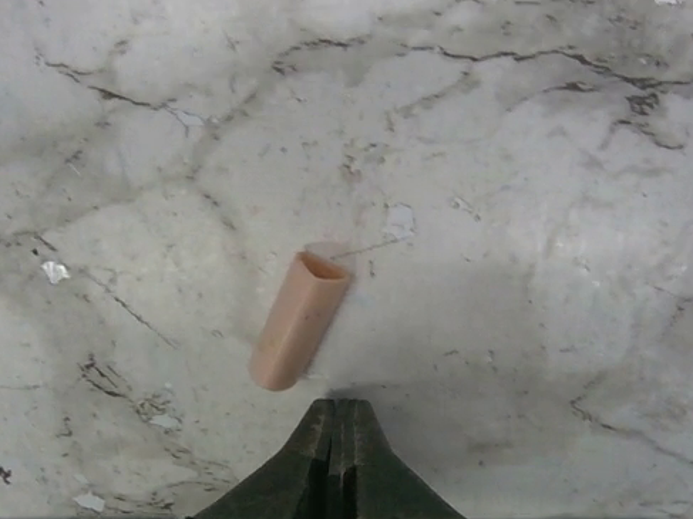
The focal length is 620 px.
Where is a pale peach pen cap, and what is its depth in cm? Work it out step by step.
Position in the image: (303, 309)
Endpoints: (264, 387), (327, 258)
Apparent size = sqrt((327 - 264)^2 + (387 - 258)^2) = 144 px
True size ≈ 3.4 cm
Depth = focal length * true size / apparent size = 620 * 3.4 / 144 = 14.6 cm
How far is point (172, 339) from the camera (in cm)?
14.9
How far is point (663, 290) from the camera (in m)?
0.13
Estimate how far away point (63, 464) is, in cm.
16.8
